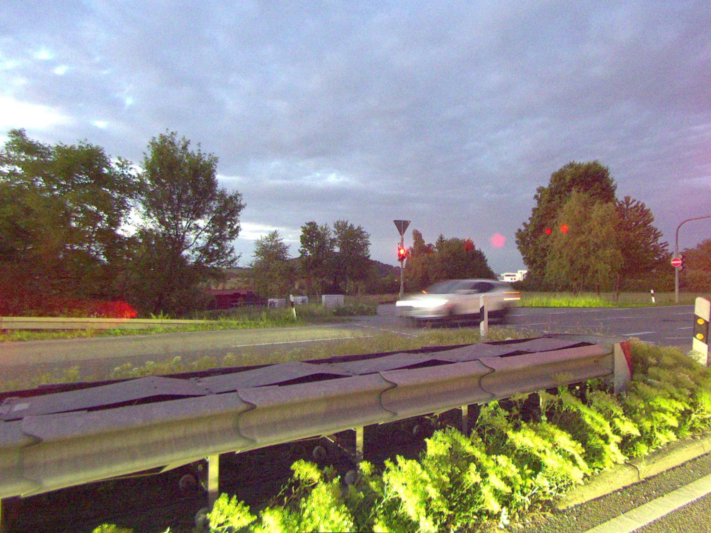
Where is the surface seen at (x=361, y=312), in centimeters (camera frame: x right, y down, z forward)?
(27, 204, 2033)

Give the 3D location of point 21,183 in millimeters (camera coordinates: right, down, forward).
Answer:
(-12075, -2894, 15620)

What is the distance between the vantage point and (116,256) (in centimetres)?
1587

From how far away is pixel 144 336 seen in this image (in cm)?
1241

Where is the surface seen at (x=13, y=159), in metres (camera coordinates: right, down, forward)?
(-12.41, -3.73, 15.67)

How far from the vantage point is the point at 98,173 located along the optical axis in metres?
14.9

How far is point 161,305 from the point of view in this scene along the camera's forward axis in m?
17.1

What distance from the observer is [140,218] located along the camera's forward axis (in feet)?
55.3

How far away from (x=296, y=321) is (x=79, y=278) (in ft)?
26.1

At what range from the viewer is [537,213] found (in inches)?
1547

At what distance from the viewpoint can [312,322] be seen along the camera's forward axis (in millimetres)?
16008

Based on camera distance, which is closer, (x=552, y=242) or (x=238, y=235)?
(x=238, y=235)

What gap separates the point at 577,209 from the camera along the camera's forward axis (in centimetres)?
3377

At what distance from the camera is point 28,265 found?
597 inches

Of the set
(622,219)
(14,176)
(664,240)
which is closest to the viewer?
(14,176)

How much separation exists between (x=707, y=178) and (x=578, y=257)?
33282 millimetres

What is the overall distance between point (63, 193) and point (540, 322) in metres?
17.1

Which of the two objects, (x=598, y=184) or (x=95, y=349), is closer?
(x=95, y=349)

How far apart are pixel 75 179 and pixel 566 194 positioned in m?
37.8

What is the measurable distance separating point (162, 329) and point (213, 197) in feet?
20.0

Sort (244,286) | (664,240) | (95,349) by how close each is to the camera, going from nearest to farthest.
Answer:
(95,349)
(664,240)
(244,286)

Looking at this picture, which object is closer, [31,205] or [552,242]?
[31,205]

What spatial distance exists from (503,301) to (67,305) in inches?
603
